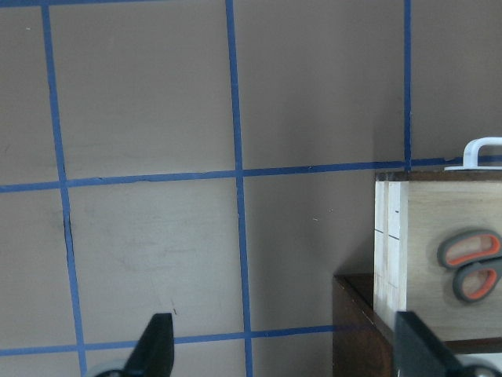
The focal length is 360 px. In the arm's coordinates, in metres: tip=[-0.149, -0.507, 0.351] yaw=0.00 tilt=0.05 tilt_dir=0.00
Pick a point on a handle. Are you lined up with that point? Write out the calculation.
Handle: pixel (473, 147)
Spot straight below the gripper: (250, 204)
Offset right in the image ≈ 0.222 m
Offset up in the image ≈ 0.076 m
Image right, in the arm's axes = (cos(yaw), sin(yaw)) = (cos(0.00), sin(0.00)) = (1.000, 0.000)
Image up, in the arm's axes = (-sin(yaw), cos(yaw)) = (0.000, 1.000)
Move = offset right * image right + offset up * image up = 0.222 * (1.000, 0.000) + 0.076 * (0.000, 1.000) = (0.222, 0.076) m
New position = tip + move = (-0.149, -0.507) + (0.222, 0.076) = (0.073, -0.431) m
Distance to move = sqrt(0.222^2 + 0.076^2) = 0.235 m
Lined up (within 0.02 m)? 0.235 >= 0.02, so no
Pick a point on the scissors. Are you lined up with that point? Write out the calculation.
Scissors: pixel (473, 251)
Spot straight below the gripper: (250, 204)
Offset right in the image ≈ 0.242 m
Offset up in the image ≈ -0.039 m
Image right, in the arm's axes = (cos(yaw), sin(yaw)) = (cos(0.00), sin(0.00)) = (1.000, 0.000)
Image up, in the arm's axes = (-sin(yaw), cos(yaw)) = (0.000, 1.000)
Move = offset right * image right + offset up * image up = 0.242 * (1.000, 0.000) + (-0.039) * (0.000, 1.000) = (0.242, -0.039) m
New position = tip + move = (-0.149, -0.507) + (0.242, -0.039) = (0.093, -0.546) m
Distance to move = sqrt(0.242^2 + (-0.039)^2) = 0.245 m
Lined up (within 0.02 m)? 0.245 >= 0.02, so no
